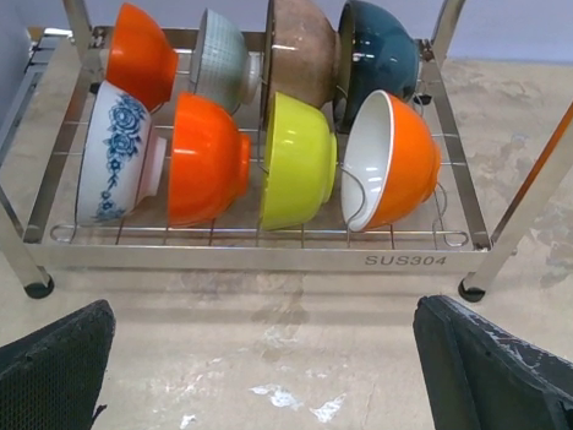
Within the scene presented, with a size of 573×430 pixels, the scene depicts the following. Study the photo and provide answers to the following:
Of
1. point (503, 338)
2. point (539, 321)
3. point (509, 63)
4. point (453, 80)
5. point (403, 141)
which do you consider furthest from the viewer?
point (509, 63)

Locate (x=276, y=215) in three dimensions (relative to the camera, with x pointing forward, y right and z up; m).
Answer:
(0.404, -0.008, 0.000)

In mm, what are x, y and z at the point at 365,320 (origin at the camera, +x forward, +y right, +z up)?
(452, 69, -91)

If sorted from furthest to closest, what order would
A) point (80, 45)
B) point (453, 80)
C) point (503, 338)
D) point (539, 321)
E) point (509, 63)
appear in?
1. point (509, 63)
2. point (453, 80)
3. point (80, 45)
4. point (539, 321)
5. point (503, 338)

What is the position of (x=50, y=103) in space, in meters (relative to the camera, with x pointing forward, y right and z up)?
(0.596, -0.264, 0.125)

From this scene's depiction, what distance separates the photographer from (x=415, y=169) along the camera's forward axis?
15.50 inches

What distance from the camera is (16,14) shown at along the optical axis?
66.6 centimetres

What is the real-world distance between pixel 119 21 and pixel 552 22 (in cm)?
54.5

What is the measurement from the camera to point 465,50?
710 mm

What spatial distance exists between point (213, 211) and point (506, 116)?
394mm

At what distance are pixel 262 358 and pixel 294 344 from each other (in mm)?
29

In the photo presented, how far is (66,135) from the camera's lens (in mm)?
489

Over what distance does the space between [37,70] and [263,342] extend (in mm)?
453

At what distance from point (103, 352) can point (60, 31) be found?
2.179 feet

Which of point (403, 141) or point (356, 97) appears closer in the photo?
point (403, 141)

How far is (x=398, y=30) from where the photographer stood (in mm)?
470

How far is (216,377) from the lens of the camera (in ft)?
1.368

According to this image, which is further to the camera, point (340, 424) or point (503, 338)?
point (340, 424)

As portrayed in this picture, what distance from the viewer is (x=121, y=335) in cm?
43.6

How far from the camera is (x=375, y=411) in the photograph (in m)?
0.406

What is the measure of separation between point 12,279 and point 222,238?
18.5cm

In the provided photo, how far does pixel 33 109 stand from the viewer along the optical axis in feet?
1.933

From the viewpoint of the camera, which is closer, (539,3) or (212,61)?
(212,61)
